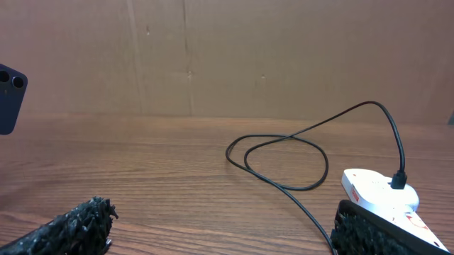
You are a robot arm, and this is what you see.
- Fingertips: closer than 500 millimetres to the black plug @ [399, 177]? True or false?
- True.
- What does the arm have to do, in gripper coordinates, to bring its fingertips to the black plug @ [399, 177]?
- Move 0.212 metres right, 0.101 metres down and 0.157 metres forward.
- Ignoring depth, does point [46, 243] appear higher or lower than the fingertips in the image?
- In the image, point [46, 243] appears lower than the fingertips.
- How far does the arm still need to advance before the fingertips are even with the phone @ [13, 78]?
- Something like 0.188 metres.
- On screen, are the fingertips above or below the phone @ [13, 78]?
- The fingertips appear below the phone @ [13, 78] in the image.
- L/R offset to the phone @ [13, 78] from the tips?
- Roughly 0.245 metres left for the phone @ [13, 78].
